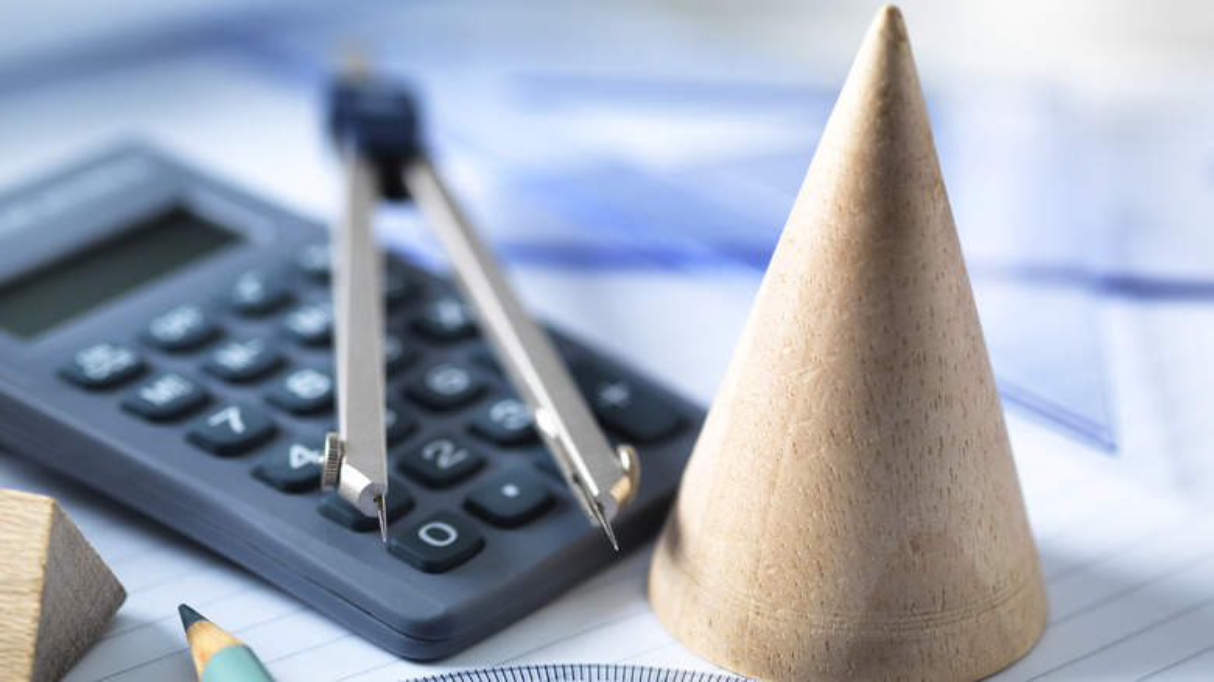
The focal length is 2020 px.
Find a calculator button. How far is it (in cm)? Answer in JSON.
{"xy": [626, 404], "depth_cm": 35.6}
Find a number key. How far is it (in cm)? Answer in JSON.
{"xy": [438, 542], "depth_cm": 31.5}
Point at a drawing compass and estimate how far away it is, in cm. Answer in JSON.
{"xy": [489, 296], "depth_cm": 37.0}
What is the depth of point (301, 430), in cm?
34.6
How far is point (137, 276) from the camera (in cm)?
39.6
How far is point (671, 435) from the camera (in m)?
0.350
